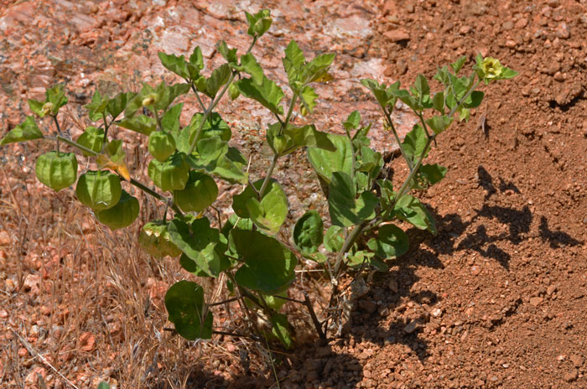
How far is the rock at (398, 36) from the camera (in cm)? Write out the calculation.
Edge pixels: (383, 35), (410, 35)
Physical size ≈ 13.7 cm
Apparent size = 410 - 383 = 27 px
Focal length ≈ 620 px
Distance from the camera = focal length × physical size / apparent size = 620 × 13.7 / 27 = 314.6 cm
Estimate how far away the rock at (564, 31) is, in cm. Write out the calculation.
Edge pixels: (563, 21), (563, 38)
Physical size ≈ 7.7 cm
Apparent size = 38 - 21 = 17 px
Distance from the camera = focal length × physical size / apparent size = 620 × 7.7 / 17 = 280.8 cm
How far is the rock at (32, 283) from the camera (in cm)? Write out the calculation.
Edge pixels: (31, 274), (31, 292)
Physical size ≈ 8.0 cm
Apparent size = 292 - 274 = 18 px
Distance from the camera = focal length × physical size / apparent size = 620 × 8.0 / 18 = 275.6 cm
